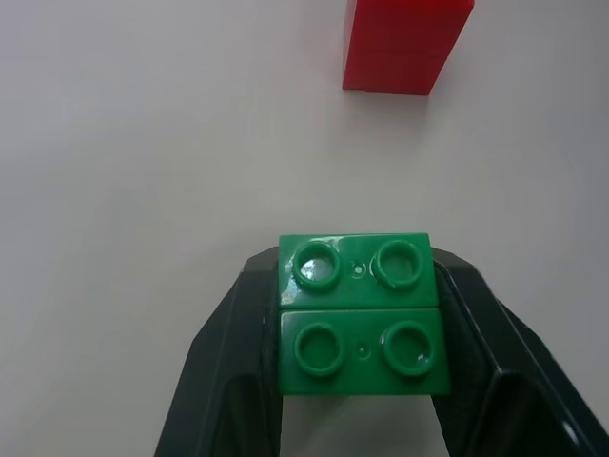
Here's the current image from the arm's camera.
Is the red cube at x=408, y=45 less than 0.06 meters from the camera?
No

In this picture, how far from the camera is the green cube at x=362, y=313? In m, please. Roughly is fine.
0.07 meters

